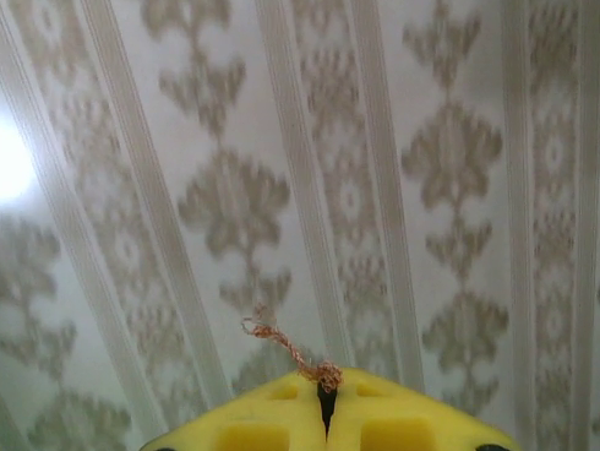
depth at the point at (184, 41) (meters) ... 0.258
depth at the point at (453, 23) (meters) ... 0.271
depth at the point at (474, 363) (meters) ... 0.364
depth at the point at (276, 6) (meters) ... 0.257
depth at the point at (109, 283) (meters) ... 0.303
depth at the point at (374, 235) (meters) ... 0.314
